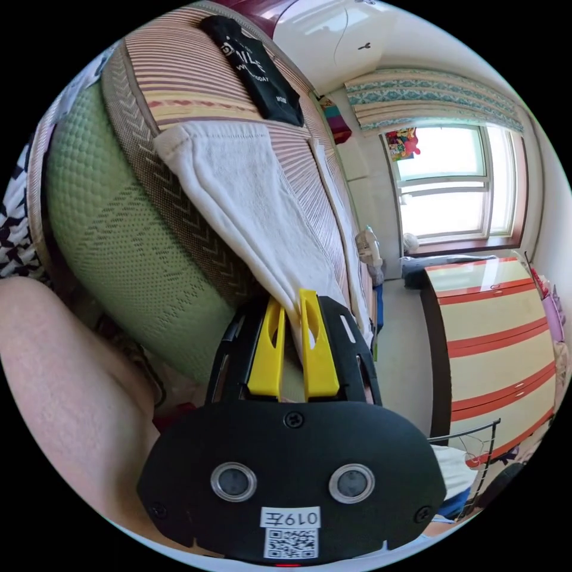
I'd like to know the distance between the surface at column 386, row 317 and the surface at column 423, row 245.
About 1.18 m.
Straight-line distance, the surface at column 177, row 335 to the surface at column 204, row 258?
About 0.08 m.
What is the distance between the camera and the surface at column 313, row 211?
About 0.36 m.
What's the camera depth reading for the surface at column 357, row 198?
About 1.61 m.
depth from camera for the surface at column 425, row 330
About 1.60 m.
